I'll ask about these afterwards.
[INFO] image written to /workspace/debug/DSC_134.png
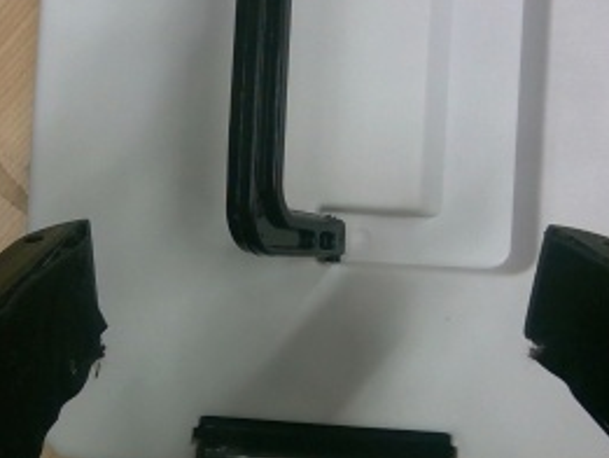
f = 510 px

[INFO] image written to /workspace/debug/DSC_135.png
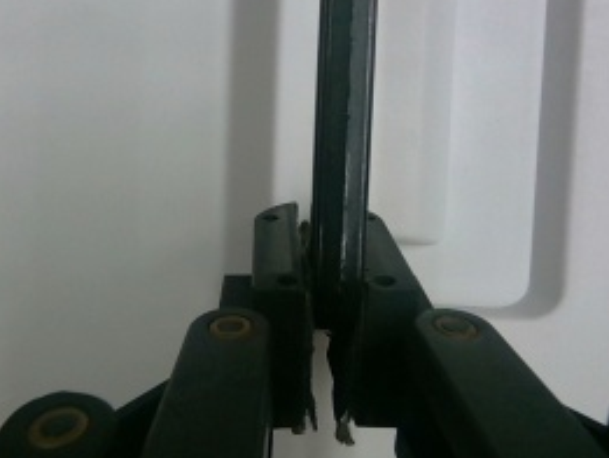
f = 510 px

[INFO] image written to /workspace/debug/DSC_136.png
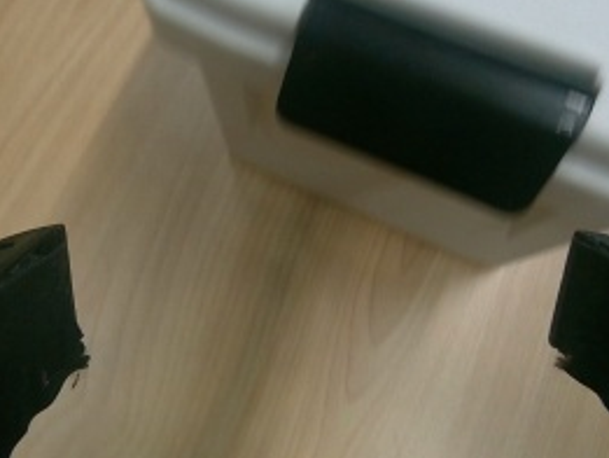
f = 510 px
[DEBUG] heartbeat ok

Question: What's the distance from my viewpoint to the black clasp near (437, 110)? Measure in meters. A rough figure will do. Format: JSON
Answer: {"estimate_m": 0.12}

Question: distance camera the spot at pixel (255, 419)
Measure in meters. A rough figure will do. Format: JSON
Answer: {"estimate_m": 0.24}

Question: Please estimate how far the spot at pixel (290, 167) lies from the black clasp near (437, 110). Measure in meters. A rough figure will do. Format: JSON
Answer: {"estimate_m": 0.13}

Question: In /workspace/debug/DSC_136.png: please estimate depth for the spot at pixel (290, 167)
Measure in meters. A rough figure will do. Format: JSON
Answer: {"estimate_m": 0.24}

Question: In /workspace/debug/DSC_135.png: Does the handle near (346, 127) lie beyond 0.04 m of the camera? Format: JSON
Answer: {"estimate": true}

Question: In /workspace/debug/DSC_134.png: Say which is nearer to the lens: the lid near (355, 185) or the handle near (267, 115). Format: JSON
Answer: {"estimate": "handle"}

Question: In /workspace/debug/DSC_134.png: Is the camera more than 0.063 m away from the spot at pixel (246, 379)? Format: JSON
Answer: {"estimate": true}

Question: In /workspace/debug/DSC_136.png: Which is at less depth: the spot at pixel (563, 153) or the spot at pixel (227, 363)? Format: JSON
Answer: {"estimate": "spot at pixel (563, 153)"}

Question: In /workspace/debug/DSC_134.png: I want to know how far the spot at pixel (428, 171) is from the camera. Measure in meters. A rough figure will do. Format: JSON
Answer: {"estimate_m": 0.15}

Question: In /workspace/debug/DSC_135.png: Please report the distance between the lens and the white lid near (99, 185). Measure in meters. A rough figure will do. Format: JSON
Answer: {"estimate_m": 0.16}

